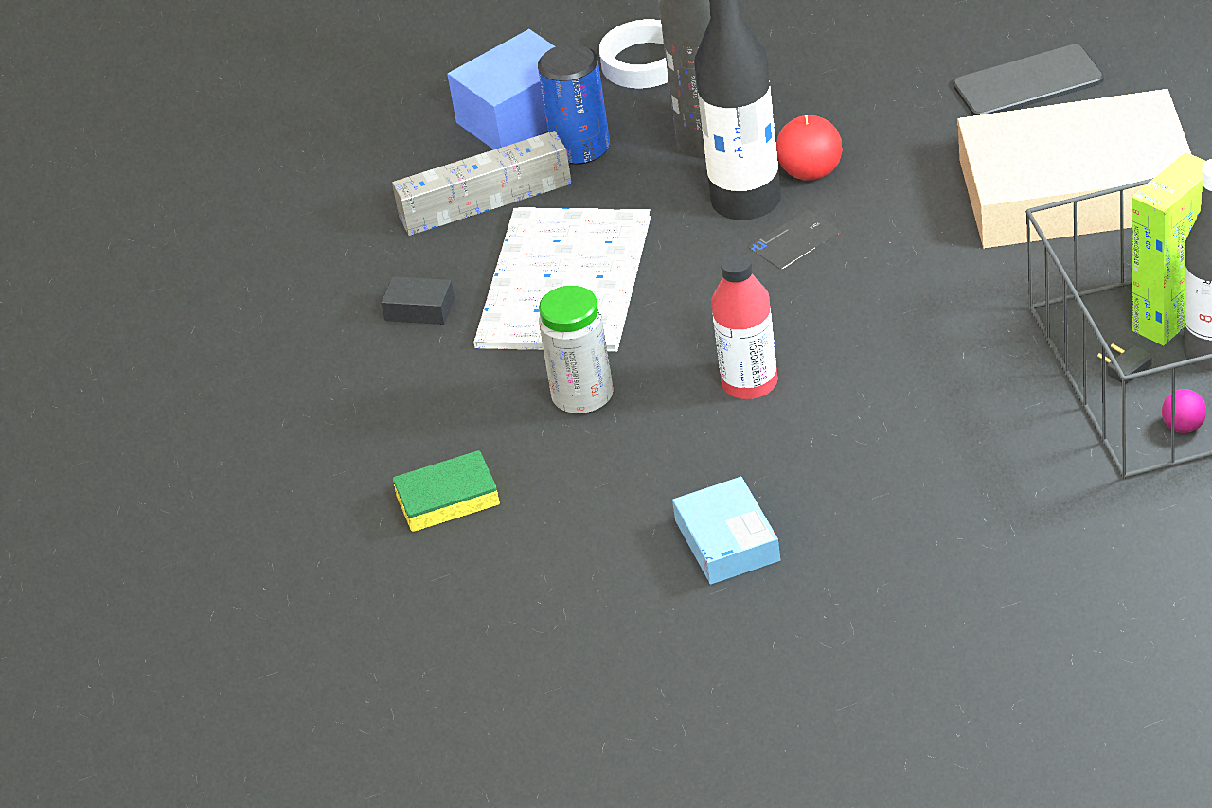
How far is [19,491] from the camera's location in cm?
313.7

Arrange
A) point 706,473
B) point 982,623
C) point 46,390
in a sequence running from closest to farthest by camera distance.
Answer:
1. point 982,623
2. point 706,473
3. point 46,390

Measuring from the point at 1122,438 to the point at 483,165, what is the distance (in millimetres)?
813

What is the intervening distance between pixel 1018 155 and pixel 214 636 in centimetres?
98.7

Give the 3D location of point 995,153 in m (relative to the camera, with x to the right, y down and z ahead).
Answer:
(0.410, -0.264, 3.263)

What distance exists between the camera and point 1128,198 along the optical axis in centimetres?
321.1

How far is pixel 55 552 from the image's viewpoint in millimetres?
3064

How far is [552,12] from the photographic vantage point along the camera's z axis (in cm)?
365.2

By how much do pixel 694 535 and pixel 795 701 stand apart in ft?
0.702

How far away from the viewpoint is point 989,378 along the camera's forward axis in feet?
10.144

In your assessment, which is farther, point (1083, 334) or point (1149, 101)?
point (1149, 101)

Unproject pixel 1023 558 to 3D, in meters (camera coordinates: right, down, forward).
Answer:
(0.391, 0.145, 2.902)

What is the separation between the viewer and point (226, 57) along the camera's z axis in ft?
12.018

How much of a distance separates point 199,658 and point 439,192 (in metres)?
0.661

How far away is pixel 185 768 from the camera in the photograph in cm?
283.0

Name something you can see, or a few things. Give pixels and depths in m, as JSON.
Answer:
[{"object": "sponge", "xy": [446, 490], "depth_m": 3.027}, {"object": "ball", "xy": [1185, 411], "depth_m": 2.972}]

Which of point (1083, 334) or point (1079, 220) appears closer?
point (1083, 334)

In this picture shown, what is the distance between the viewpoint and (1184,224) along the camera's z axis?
3.023 m
